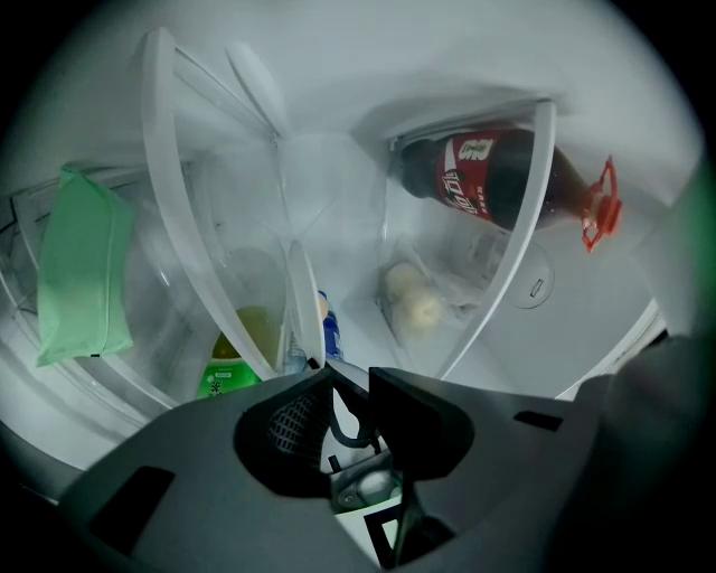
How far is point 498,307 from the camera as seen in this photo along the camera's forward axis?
302mm

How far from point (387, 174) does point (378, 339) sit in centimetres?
35.4

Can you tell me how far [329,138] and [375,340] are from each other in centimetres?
41.6

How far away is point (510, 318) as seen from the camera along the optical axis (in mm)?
276

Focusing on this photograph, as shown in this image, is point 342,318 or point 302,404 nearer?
point 302,404

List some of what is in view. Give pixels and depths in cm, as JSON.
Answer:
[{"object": "green bottle", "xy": [229, 376], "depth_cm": 20.1}]

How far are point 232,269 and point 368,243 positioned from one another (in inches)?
12.09

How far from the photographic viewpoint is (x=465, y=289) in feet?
1.036

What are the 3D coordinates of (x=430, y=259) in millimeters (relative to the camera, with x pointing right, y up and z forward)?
(180, 66, 391)

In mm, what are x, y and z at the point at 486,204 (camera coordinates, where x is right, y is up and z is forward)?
(123, 78, 128)

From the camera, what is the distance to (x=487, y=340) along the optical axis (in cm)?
33.6

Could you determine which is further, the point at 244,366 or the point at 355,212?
the point at 355,212

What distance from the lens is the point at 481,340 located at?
350mm

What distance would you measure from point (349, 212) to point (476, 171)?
23.9 cm

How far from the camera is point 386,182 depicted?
298 mm

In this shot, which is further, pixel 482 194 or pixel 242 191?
pixel 242 191

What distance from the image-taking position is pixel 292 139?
215mm

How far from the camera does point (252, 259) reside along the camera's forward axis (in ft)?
1.051
